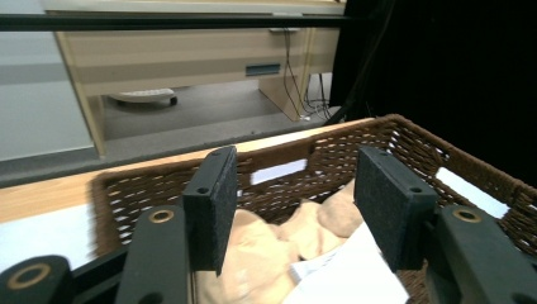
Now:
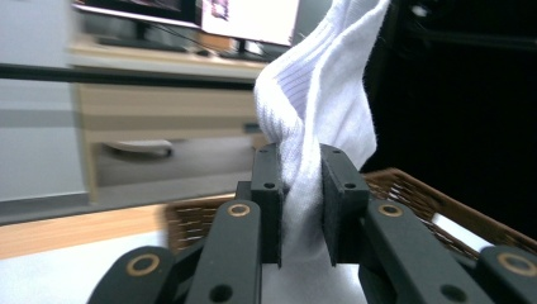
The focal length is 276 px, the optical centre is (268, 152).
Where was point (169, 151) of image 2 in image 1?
[172, 100]
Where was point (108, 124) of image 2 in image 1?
[102, 76]
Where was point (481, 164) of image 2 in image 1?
[510, 98]
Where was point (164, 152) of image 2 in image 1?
[168, 101]
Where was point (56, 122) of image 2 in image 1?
[47, 76]
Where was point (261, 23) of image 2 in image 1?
out of view
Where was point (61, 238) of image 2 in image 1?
[23, 207]
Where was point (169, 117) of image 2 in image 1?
[164, 63]
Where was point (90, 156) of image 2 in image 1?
[89, 110]
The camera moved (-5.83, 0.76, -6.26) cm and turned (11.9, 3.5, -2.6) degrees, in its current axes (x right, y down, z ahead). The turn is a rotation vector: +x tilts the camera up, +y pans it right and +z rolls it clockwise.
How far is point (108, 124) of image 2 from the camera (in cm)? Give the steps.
Match in image 1: (102, 76)
Lens distortion: small
With the camera's turn undone = (102, 76) rotated by (-11.9, -3.5, 2.6) degrees = (87, 126)
Shift in x = 87 - 108 = -21 px
Pixels from centre = 87 - 268 = -181 px
Depth = (focal length * move right - pixels from centre * move ahead) / shift = (276 * (-5.83) - (-181) * (-6.26)) / (-21) = (-1609.08 - 1133.06) / (-21) = -2742.14 / (-21) = 130.6 cm
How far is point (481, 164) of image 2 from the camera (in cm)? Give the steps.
Match in image 1: (510, 98)
Lens distortion: small
With the camera's turn undone = (510, 98) rotated by (-11.9, -3.5, 2.6) degrees = (479, 167)
Shift in y = 167 - 164 = 3 px, too small to triangulate
Depth ≈ 115.5 cm
